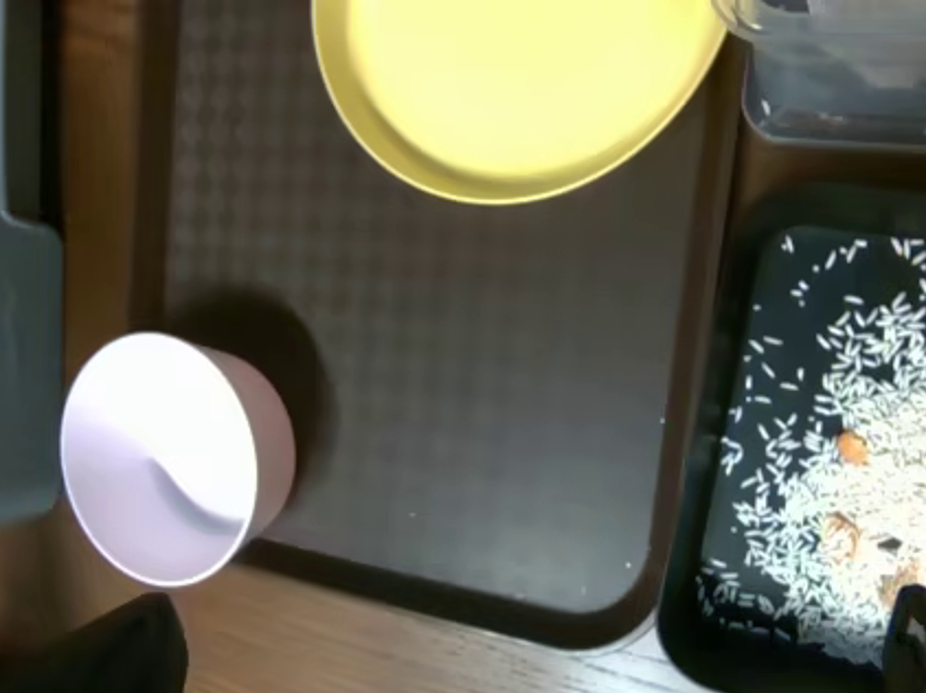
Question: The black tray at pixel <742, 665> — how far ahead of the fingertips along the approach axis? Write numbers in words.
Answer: Fourteen centimetres

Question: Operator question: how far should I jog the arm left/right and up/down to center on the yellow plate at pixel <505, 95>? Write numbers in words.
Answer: Left: one centimetre, up: six centimetres

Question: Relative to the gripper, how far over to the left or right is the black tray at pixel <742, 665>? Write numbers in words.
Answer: Right: nine centimetres

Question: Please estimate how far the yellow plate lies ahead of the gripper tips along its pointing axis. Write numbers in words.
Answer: Twenty-six centimetres

